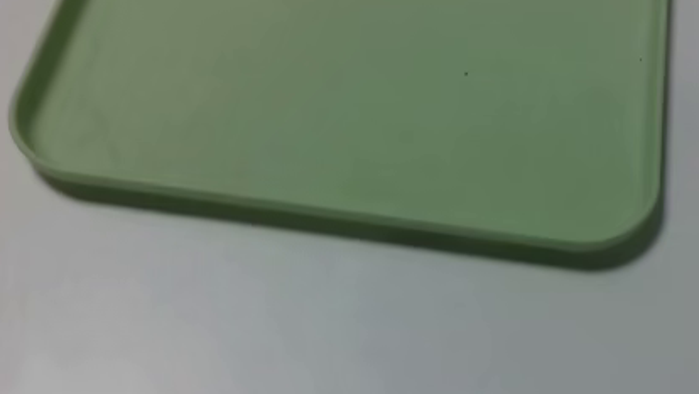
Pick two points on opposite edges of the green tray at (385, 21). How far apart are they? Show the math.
Real size ≈ 26.9 cm
Opposite edges: (52, 22), (667, 51)
Apparent size = sqrt((667 - 52)^2 + (51 - 22)^2) = 616 px
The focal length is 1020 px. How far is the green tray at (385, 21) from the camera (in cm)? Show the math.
Distance = focal length * real size / apparent size = 1020 * 26.9 / 616 = 44.5 cm
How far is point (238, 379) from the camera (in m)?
0.371
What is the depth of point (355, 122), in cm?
43.3
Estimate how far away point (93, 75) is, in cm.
43.7
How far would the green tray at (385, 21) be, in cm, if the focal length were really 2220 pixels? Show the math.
Distance = focal length * real size / apparent size = 2220 * 26.9 / 616 = 96.9 cm
